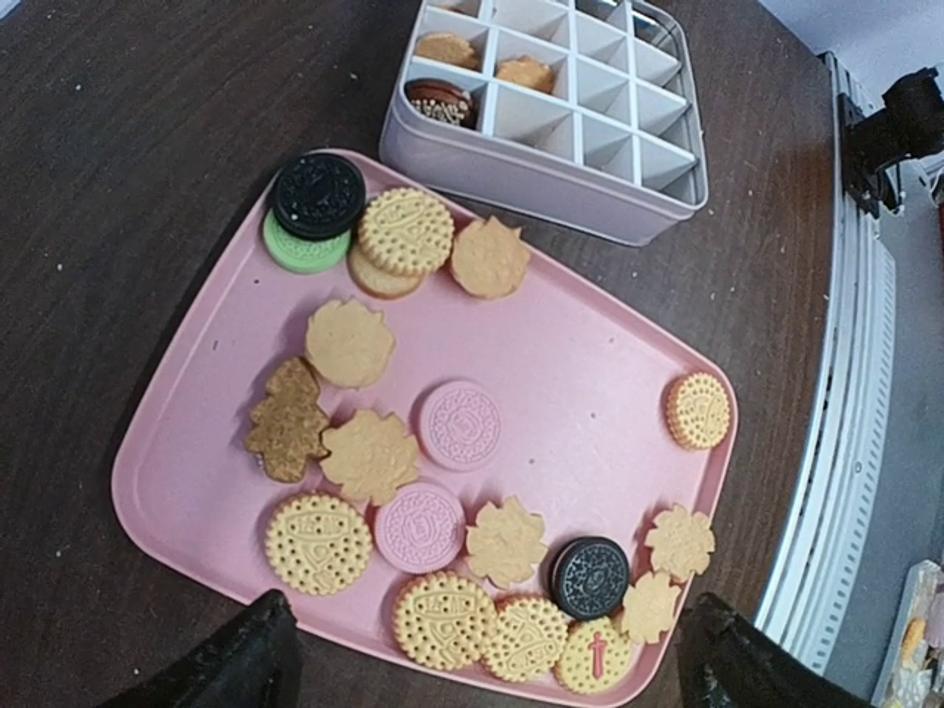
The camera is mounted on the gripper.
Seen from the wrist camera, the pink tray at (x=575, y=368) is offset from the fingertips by 0.047 m to the right.
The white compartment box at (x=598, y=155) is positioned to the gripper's right.
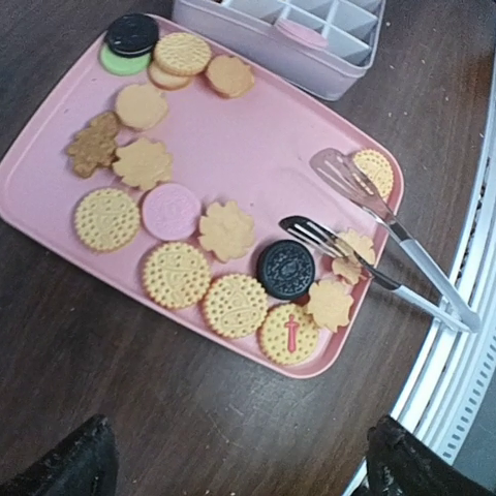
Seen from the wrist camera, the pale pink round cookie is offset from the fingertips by 0.052 m to the left.
